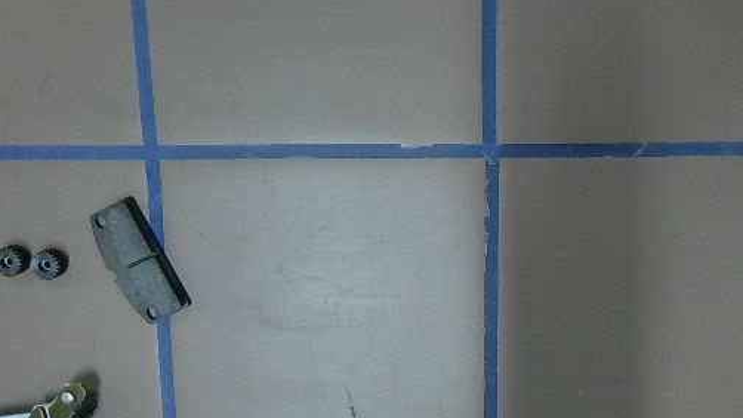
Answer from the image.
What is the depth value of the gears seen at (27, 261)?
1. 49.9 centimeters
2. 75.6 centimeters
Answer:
1.
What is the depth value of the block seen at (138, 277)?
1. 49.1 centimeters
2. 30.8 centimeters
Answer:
1.
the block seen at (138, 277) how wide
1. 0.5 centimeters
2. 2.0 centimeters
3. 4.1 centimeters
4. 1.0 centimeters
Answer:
3.
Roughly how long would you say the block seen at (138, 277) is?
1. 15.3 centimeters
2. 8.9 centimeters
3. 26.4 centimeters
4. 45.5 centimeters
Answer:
2.
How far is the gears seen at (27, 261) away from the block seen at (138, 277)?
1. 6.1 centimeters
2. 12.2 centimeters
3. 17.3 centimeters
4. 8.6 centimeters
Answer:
4.
